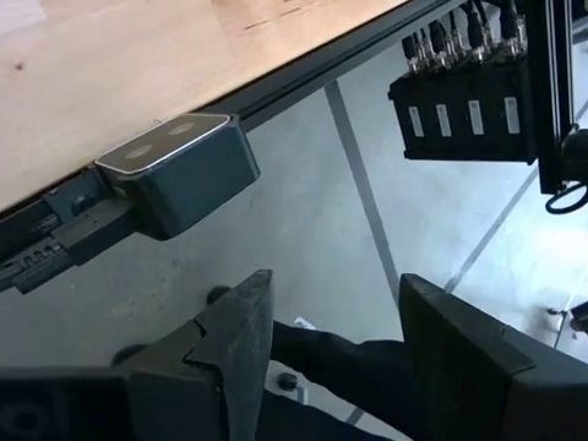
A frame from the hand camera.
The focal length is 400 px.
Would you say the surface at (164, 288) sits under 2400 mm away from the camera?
Yes.
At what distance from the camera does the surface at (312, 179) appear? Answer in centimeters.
138.6 cm.
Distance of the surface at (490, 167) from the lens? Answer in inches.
89.3 in.
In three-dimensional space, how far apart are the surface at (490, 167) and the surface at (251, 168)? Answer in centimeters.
243.6 cm.
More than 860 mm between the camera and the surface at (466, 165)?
Yes.
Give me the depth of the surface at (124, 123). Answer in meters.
0.168 m.
